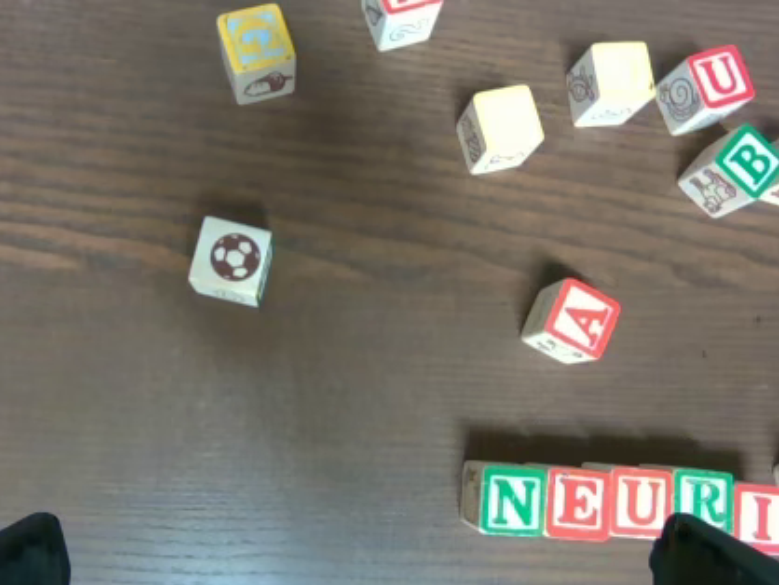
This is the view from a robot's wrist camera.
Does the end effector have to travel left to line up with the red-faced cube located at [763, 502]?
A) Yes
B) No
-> B
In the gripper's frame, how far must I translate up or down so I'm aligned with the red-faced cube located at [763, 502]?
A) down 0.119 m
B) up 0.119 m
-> A
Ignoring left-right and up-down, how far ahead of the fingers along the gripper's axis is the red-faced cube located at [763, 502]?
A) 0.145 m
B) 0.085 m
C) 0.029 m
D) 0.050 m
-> A
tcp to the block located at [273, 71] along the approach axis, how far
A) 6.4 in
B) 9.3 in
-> B
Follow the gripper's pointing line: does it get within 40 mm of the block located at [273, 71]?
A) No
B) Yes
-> A
